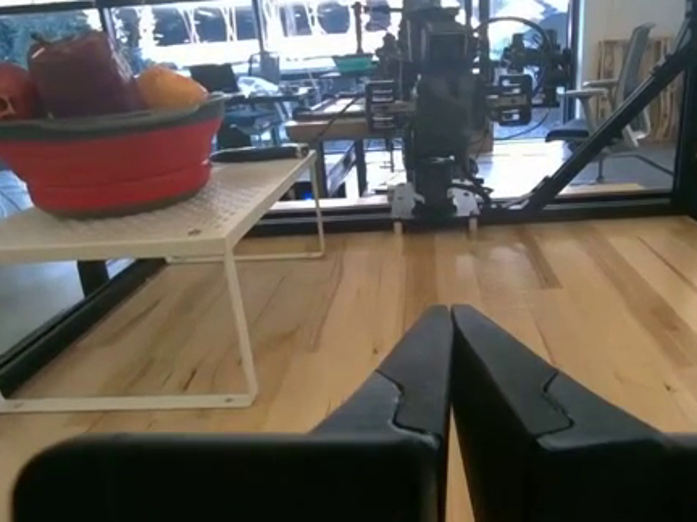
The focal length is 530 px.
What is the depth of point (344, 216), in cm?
78.7
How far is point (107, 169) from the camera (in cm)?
39.3
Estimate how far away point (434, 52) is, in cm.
57.7
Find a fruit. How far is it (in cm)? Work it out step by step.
Position in the image: (5, 95)
Edge pixels: (6, 63), (6, 120)
Size in the image = 120 - 63 = 57 px
Actual size ≈ 4.2 cm
Distance = focal length · actual size / size in the image = 530 · 4.2 / 57 = 39.1 cm
